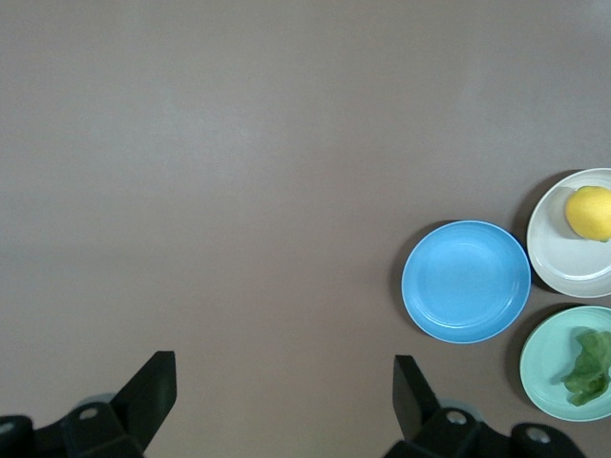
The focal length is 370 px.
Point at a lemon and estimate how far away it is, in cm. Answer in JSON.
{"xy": [588, 212], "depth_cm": 51.2}
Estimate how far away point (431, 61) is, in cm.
54.9
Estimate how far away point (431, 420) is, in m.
0.107
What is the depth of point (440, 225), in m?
0.585
